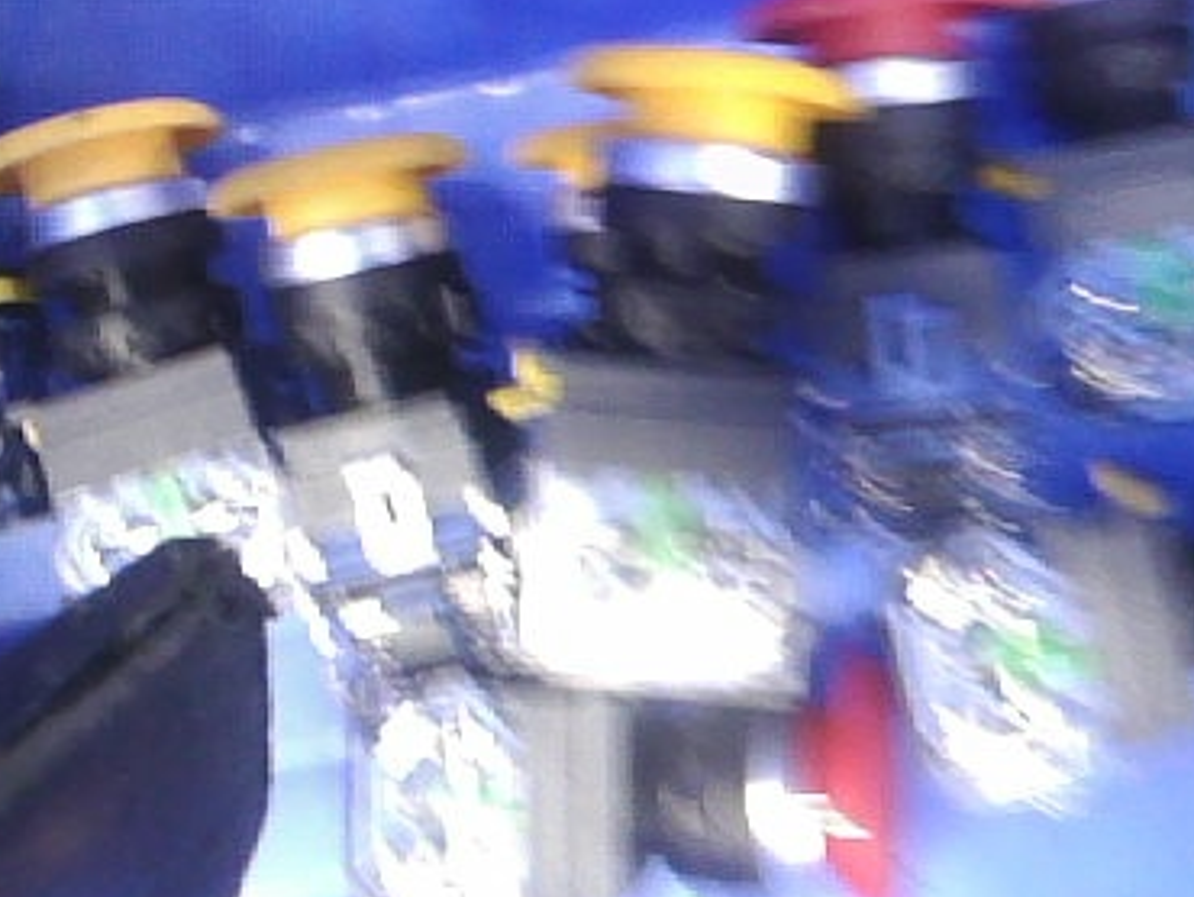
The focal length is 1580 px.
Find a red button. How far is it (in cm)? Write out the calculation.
Pixel: (898, 14)
Edge pixels: (746, 28), (1010, 7)
Size in the image = sqrt((1010 - 746)**2 + (28 - 7)**2) = 265 px
Real size ~ 3.8 cm
Distance from the camera = focal length * real size / size in the image = 1580 * 3.8 / 265 = 22.7 cm
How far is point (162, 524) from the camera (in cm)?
23.1
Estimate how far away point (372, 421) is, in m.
0.22
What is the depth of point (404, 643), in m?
0.23
